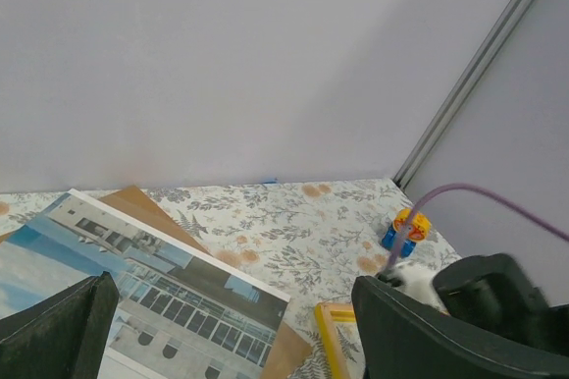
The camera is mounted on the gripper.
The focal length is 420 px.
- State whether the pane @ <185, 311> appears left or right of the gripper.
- Left.
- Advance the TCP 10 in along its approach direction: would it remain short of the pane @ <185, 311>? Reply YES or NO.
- NO.
